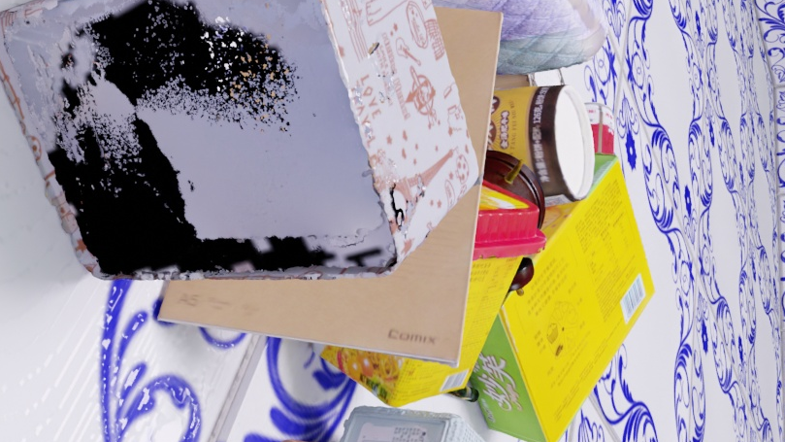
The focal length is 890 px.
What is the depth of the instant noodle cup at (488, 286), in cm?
54.2
